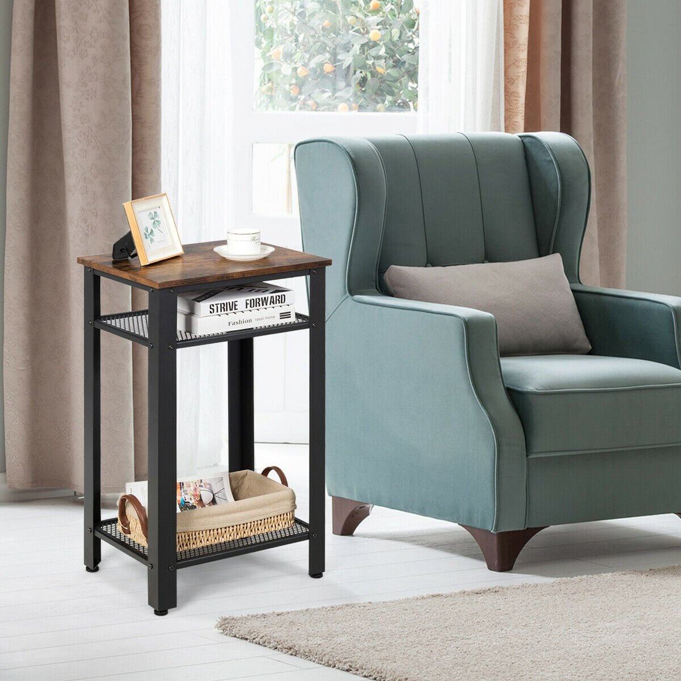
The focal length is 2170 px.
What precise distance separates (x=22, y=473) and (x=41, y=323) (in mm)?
422

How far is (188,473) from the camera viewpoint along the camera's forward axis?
646 cm

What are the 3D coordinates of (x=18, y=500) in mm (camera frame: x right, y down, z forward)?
(-911, 452, 6147)

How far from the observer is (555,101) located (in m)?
6.82

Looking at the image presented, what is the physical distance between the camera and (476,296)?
5405 millimetres

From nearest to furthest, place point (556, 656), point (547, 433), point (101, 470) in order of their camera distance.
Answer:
point (556, 656), point (547, 433), point (101, 470)

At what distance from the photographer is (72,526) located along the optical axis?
18.7 feet

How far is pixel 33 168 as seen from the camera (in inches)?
231

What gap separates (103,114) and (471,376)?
1.46m

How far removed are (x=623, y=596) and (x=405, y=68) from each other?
2749mm

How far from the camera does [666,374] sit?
5.10 meters

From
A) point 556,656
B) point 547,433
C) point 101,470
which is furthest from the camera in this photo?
point 101,470

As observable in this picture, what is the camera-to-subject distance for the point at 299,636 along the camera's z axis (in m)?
4.26

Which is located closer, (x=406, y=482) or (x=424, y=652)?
(x=424, y=652)

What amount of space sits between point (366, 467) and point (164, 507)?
0.96 meters

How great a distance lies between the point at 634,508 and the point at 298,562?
81cm

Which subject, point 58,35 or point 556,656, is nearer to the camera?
point 556,656

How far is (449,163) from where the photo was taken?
5.76 meters

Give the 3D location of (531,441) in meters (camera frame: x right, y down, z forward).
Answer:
(0.43, 0.22, 4.85)

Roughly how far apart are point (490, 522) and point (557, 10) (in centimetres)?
235

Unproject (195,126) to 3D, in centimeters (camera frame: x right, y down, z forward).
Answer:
(-42, -62, 626)

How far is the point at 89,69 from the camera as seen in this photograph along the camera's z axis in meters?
5.68
